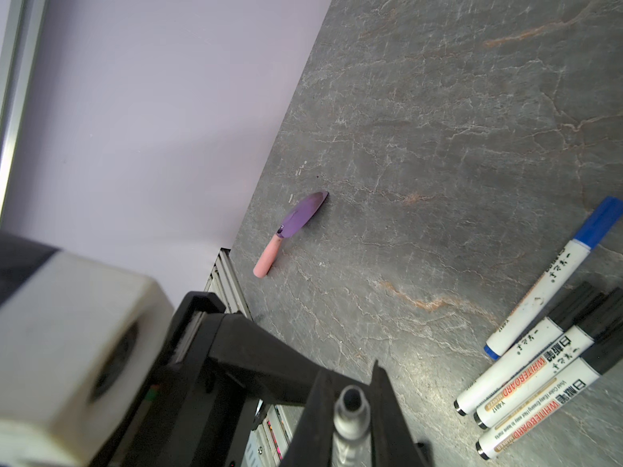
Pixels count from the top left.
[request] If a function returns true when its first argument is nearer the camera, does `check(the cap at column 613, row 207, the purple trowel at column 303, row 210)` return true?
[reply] yes
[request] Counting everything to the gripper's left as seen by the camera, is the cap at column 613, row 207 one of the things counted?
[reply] no
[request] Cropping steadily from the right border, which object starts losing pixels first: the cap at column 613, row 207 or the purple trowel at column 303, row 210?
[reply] the cap
